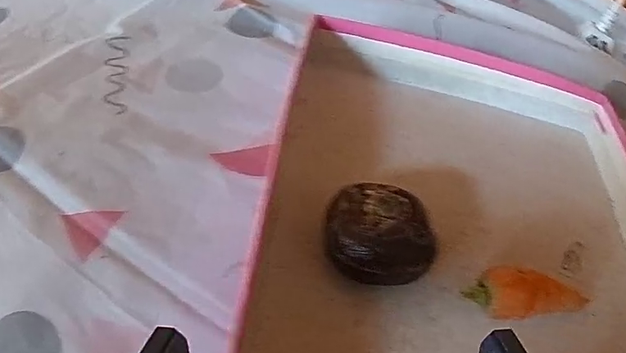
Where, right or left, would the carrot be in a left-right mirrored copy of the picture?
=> left
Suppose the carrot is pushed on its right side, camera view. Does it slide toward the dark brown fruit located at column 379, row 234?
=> yes
